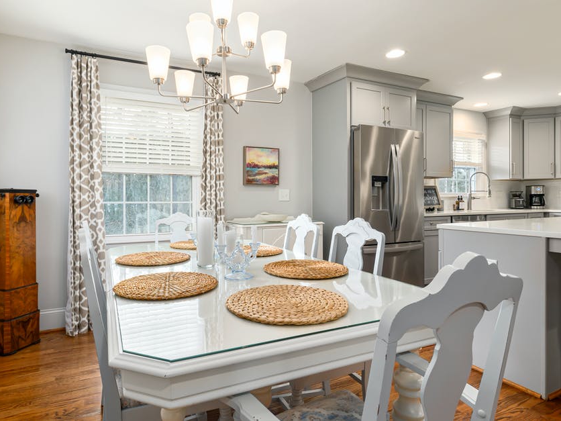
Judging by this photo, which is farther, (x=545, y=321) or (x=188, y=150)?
(x=188, y=150)

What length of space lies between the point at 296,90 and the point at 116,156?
2159mm

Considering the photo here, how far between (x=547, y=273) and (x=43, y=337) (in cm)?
360

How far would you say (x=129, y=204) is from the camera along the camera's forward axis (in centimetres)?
355

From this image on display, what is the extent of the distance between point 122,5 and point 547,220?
3.55 meters

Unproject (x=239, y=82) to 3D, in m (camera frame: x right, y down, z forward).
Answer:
(-0.25, -0.77, 2.22)

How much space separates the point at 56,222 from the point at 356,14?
2.99 metres

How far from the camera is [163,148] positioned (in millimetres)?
3599

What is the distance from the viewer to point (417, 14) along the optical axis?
2.84 metres

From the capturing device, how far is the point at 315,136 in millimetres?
4378

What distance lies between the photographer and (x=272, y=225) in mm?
3647

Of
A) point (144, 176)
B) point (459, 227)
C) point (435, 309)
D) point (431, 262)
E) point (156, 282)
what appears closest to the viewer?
point (435, 309)

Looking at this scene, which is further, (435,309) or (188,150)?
(188,150)

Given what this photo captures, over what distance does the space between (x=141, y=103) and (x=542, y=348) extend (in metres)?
3.57

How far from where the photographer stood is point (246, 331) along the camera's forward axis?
98 cm

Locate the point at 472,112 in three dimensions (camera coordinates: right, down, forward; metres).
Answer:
(2.92, -1.50, 5.88)

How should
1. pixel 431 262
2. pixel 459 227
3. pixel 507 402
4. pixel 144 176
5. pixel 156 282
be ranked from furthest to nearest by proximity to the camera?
pixel 431 262
pixel 144 176
pixel 459 227
pixel 507 402
pixel 156 282

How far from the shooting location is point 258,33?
3047 millimetres

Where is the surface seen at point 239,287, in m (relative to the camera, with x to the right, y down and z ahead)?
(-0.17, 0.31, 1.47)

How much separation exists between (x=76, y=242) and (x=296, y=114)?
106 inches

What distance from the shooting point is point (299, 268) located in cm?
180

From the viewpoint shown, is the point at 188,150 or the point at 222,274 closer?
the point at 222,274

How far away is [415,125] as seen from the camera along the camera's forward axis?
450 cm
